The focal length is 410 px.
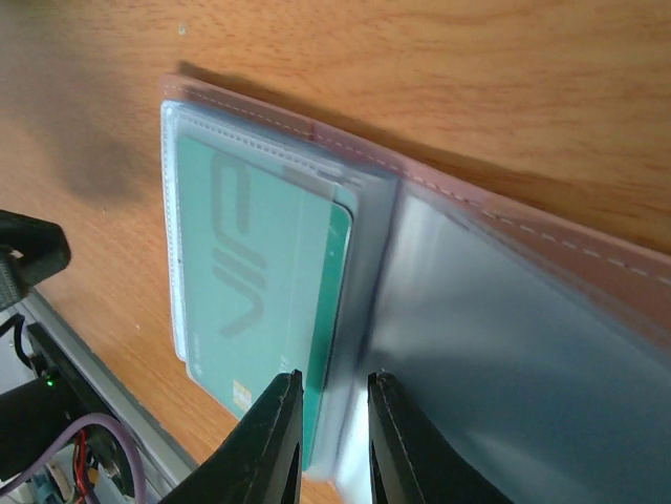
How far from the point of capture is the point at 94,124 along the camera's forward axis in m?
0.17

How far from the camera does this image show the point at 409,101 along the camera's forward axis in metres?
0.07

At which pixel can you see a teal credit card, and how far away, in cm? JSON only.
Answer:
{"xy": [263, 264], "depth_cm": 9.7}

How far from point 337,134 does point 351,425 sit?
71mm

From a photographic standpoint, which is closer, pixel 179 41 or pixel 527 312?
pixel 527 312

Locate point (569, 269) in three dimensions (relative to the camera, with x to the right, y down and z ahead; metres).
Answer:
(0.037, 0.003, 0.064)

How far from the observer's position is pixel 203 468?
55mm

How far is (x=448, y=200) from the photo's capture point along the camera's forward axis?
72 millimetres

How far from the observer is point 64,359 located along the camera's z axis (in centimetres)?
33.5

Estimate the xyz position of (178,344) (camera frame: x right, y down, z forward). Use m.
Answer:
(-0.055, 0.035, 0.148)

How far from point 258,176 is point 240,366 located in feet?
0.20

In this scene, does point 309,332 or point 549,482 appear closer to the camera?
point 549,482

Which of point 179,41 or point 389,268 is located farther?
point 179,41

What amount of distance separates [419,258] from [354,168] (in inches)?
0.83

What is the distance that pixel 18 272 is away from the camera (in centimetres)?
12.1

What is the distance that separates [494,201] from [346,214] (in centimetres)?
2.6

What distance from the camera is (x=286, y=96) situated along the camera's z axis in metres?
0.10

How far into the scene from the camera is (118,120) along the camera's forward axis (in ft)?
0.51
